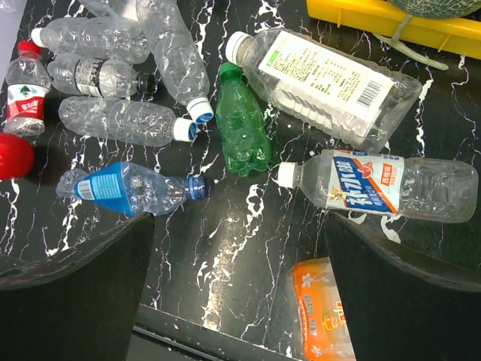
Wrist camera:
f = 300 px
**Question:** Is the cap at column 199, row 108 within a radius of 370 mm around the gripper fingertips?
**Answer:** Yes

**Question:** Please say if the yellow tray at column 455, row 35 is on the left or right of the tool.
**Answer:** The answer is right.

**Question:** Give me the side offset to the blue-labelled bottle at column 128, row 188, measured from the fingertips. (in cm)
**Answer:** For the blue-labelled bottle at column 128, row 188: 15.4 cm left.

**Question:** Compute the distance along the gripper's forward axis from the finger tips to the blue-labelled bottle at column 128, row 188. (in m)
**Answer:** Around 0.171 m forward.

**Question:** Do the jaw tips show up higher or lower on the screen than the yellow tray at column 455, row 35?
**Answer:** In the image, the jaw tips appear lower than the yellow tray at column 455, row 35.

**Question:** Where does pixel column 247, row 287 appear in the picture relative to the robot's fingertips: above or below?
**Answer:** Pixel column 247, row 287 appears below the robot's fingertips in the picture.

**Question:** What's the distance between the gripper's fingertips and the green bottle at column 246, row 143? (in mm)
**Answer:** Looks like 207 mm.

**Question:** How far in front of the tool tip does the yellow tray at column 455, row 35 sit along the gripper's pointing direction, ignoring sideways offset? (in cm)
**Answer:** About 24.3 cm, forward only.

